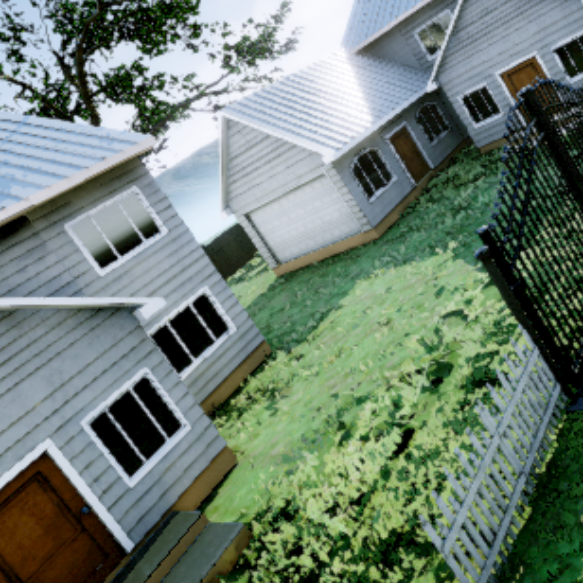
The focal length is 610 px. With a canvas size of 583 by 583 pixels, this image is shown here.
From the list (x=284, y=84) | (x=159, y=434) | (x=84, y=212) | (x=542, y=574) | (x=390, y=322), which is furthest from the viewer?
(x=284, y=84)

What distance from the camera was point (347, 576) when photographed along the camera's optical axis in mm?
8068

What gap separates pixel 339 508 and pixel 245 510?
6.52ft

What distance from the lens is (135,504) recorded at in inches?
440

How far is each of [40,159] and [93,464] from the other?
7638 millimetres

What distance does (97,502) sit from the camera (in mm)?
10820

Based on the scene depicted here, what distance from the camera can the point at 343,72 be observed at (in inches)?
947

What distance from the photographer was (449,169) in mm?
22263

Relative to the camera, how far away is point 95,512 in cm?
1082

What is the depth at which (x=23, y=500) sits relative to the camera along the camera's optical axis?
10.3 metres

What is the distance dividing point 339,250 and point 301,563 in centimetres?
1442

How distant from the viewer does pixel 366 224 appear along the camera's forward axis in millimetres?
20648

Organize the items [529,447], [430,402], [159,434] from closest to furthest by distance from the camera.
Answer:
[529,447], [430,402], [159,434]

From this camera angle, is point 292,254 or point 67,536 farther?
point 292,254

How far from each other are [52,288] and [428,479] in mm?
9086

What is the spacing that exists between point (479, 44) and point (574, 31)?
3.33 meters

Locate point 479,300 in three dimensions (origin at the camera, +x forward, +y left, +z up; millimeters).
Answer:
(11794, -3763, -158)

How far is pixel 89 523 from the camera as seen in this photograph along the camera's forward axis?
10.8m

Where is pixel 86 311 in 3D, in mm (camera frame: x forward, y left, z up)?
(11218, 3357, -220)

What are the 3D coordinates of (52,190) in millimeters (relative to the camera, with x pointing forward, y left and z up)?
(13657, 4934, 2252)

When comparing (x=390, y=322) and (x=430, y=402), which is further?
(x=390, y=322)

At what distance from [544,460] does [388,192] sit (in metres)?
15.3

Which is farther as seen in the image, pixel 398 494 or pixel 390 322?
pixel 390 322
